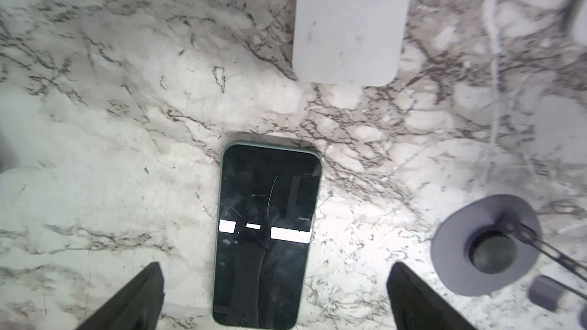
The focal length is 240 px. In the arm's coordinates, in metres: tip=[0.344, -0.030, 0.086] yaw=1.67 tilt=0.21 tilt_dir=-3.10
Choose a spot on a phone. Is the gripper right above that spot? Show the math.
Phone: pixel (269, 176)
Where the gripper would land: (270, 185)
Offset right in the image ≈ 0.000 m
Offset up in the image ≈ 0.006 m
Image right, in the arm's axes = (cos(yaw), sin(yaw)) = (cos(1.67), sin(1.67)) = (-0.099, 0.995)
Image up, in the arm's axes = (-sin(yaw), cos(yaw)) = (-0.995, -0.099)
Move = offset right * image right + offset up * image up = 0.000 * (-0.099, 0.995) + 0.006 * (-0.995, -0.099) = (-0.006, -0.001) m
Goal = tip + move = (0.344, -0.030) + (-0.006, -0.001) = (0.338, -0.031) m
Length of the move = sqrt((-0.006)^2 + (-0.001)^2) = 0.006 m
Lined up (within 0.02 m)? 0.006 < 0.02, so yes
